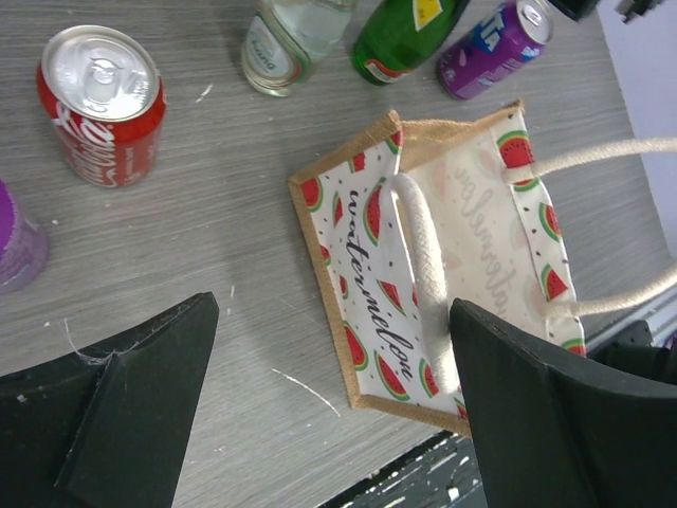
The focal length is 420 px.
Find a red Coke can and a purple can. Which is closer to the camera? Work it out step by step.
Red Coke can: pixel (99, 84), depth ≈ 21.8 cm
Purple can: pixel (511, 37), depth ≈ 39.7 cm
Depths: 21.8 < 39.7
Closer: red Coke can
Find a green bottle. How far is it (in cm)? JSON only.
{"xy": [405, 31], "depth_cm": 36.4}
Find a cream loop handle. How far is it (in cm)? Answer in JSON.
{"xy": [426, 253], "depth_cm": 14.2}
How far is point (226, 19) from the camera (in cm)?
37.6
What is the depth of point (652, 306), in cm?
63.0
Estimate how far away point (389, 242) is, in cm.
26.7
